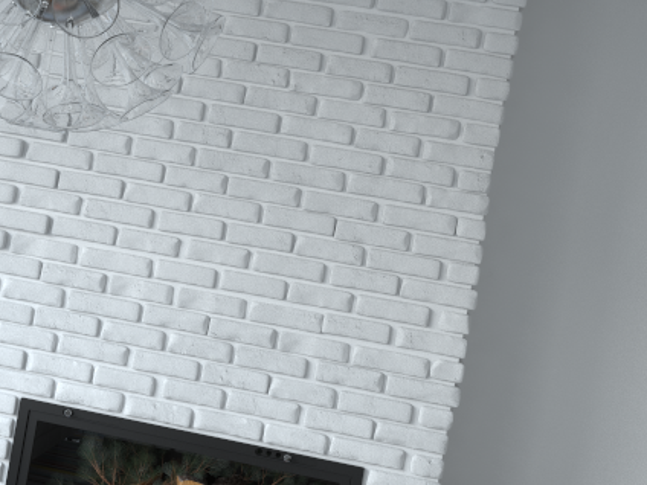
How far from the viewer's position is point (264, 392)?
4.44m

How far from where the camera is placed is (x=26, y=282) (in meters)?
4.48

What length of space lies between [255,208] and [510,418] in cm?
128

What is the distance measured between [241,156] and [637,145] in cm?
147

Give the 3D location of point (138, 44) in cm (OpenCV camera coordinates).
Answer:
(-27, -29, 198)

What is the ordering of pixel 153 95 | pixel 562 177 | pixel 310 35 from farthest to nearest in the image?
pixel 562 177 > pixel 310 35 > pixel 153 95

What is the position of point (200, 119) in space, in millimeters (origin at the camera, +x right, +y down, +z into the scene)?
(-405, -405, 4440)

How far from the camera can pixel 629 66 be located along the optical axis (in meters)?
4.95

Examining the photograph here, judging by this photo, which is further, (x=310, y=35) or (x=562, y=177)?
(x=562, y=177)

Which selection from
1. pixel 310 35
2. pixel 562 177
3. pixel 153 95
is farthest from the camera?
pixel 562 177

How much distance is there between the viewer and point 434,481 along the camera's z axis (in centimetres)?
442

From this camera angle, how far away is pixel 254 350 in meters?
4.44

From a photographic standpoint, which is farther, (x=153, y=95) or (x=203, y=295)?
(x=203, y=295)

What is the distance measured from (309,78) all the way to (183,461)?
1.32m

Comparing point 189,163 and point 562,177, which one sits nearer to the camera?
point 189,163

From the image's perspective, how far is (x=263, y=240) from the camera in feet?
14.5

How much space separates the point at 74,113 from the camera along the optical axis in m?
2.09

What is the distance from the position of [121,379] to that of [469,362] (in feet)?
4.26

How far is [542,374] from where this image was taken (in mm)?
4978

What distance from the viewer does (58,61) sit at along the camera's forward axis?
4.46 m

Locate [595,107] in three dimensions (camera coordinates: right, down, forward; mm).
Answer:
(970, -488, 4956)

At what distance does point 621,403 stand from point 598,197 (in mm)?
732

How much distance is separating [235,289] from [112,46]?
246cm
